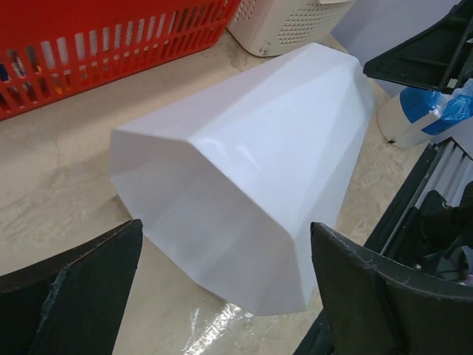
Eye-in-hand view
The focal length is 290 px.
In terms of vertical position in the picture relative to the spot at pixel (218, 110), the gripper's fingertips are further down.
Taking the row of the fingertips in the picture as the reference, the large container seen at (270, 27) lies above it.
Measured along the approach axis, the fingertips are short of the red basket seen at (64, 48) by 21.8 centimeters.
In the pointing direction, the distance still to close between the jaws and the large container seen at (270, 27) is 42.2 centimeters.
